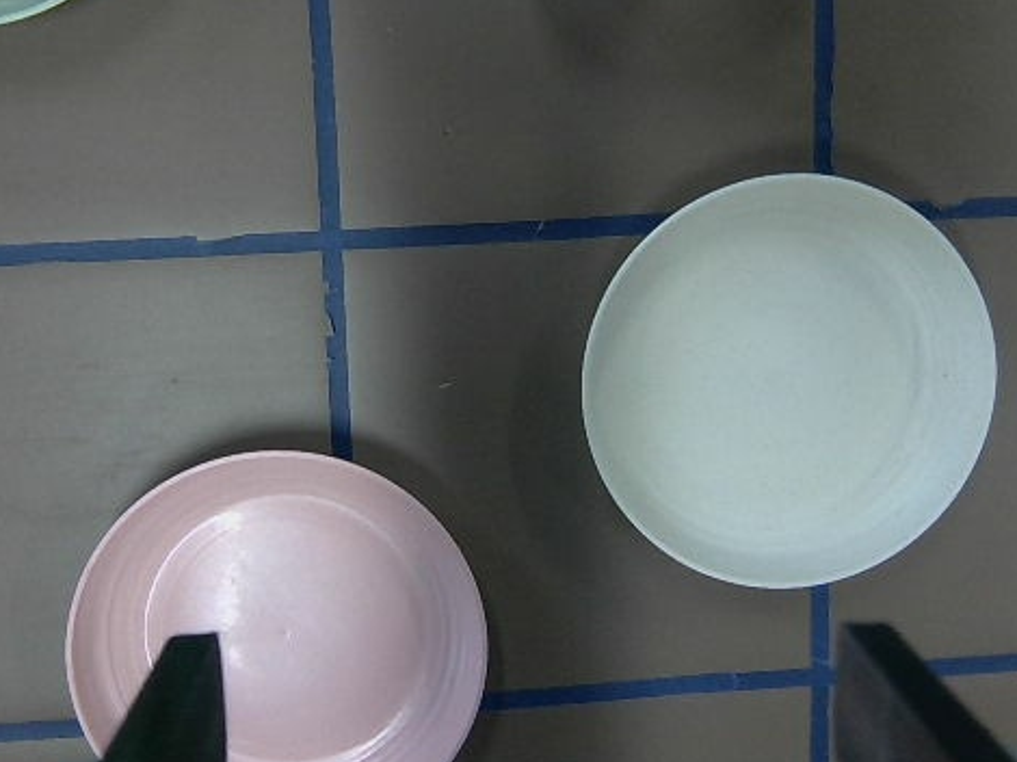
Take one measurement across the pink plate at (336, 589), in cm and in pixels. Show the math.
Real span ≈ 20.6 cm
Edge pixels: (68, 629), (485, 629)
Span in pixels = 485 - 68 = 417 px
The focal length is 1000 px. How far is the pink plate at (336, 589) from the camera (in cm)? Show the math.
Depth = focal length * real span / span in pixels = 1000 * 20.6 / 417 = 49.4 cm
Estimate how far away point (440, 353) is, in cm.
50.0
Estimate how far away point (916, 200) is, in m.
0.502
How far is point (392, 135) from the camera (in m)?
0.486
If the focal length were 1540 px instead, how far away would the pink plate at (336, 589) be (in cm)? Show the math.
Depth = focal length * real span / span in pixels = 1540 * 20.6 / 417 = 76.1 cm
